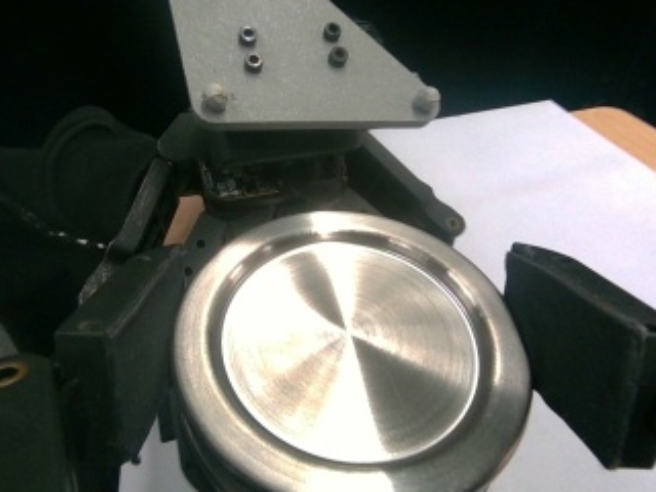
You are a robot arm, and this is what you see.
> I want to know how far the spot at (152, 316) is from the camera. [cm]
7.4 centimetres
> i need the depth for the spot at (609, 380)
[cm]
7.0 centimetres
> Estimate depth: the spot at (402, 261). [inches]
3.5 inches
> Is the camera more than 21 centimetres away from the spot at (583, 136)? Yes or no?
yes
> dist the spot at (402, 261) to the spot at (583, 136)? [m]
0.513 metres
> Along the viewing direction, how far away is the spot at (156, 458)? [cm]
25.7 centimetres
